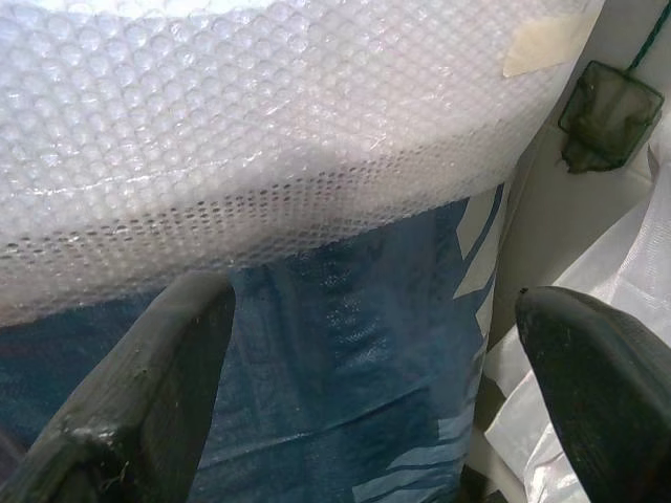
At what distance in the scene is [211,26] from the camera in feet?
0.583

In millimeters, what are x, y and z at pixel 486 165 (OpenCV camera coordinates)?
(114, -69, 333)

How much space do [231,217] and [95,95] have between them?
0.092 m

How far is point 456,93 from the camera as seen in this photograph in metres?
0.260

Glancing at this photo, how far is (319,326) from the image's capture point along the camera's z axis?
13.39 inches

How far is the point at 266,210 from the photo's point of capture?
0.254m

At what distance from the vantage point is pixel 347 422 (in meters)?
0.406

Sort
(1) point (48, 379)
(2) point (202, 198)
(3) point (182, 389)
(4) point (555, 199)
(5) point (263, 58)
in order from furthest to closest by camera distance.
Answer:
(4) point (555, 199) > (1) point (48, 379) > (2) point (202, 198) > (5) point (263, 58) > (3) point (182, 389)

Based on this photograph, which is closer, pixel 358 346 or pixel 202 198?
pixel 202 198

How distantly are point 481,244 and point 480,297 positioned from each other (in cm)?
6.8

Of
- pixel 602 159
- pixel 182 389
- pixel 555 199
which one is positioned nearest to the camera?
pixel 182 389

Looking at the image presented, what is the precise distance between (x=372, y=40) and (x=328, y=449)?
35.3 cm

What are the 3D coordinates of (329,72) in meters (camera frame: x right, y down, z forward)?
(-0.006, -0.090, 0.212)

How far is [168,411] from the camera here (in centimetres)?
6.4

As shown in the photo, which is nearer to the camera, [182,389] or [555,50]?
[182,389]

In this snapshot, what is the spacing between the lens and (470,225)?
37.6 cm

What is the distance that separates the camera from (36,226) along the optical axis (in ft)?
0.676

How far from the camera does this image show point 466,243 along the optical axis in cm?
38.7

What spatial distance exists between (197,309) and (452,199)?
293 millimetres

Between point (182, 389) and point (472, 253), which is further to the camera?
point (472, 253)

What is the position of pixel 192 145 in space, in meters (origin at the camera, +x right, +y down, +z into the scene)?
(-0.072, -0.053, 0.207)

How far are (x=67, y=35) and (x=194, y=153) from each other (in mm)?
68

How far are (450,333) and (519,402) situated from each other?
0.156m
